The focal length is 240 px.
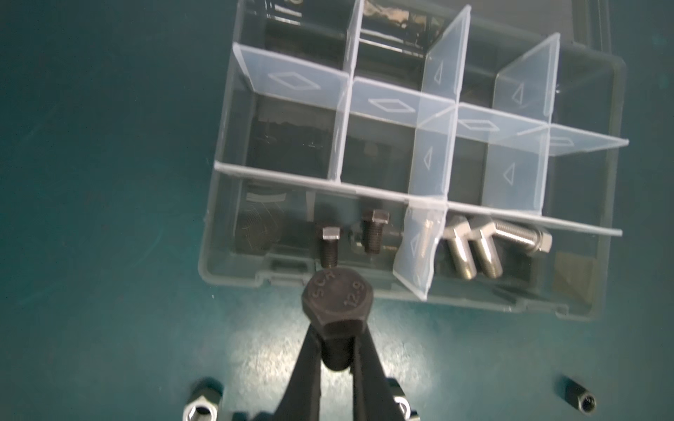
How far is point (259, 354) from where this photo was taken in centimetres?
19.2

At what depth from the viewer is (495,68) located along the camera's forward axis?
21.2 centimetres

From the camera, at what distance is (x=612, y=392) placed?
238 mm

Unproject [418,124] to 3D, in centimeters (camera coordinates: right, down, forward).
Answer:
(7.1, -6.1, 19.8)

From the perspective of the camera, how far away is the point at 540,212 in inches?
6.40

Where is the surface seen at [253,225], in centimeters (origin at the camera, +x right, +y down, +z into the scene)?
(-6.4, 1.7, 19.0)

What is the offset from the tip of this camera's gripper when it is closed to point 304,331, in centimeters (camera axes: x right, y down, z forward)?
(-2.3, 4.9, 10.3)

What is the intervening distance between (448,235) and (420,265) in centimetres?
4.9

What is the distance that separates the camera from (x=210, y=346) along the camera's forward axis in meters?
0.187

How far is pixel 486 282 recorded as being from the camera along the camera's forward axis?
0.210 metres

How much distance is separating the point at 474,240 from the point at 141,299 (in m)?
0.268

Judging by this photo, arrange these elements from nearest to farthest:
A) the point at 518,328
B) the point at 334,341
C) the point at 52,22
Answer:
the point at 334,341 < the point at 52,22 < the point at 518,328

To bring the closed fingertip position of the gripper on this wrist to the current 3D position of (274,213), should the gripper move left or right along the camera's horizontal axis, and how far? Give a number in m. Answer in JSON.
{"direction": "left", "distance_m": 0.047}

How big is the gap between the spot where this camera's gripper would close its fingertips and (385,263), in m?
0.118

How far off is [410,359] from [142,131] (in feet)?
0.923

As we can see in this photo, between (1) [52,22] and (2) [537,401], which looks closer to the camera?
(1) [52,22]

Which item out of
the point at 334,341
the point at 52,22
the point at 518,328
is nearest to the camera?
the point at 334,341

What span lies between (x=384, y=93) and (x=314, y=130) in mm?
66

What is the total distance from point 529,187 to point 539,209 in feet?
0.056

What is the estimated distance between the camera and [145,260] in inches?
7.13

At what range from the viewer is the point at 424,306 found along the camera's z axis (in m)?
0.211

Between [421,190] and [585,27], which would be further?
[585,27]

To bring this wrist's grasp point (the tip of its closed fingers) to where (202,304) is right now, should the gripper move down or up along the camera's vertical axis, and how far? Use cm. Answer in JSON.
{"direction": "down", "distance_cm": 2.4}

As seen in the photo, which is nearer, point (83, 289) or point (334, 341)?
point (334, 341)

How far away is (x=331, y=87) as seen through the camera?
16.3cm

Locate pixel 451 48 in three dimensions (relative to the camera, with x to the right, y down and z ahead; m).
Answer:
(0.084, -0.101, 0.166)

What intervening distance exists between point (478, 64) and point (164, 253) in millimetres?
302
